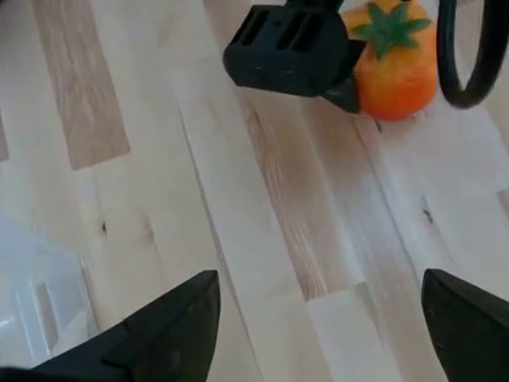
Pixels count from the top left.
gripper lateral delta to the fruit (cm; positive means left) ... -6
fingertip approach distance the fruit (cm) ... 16
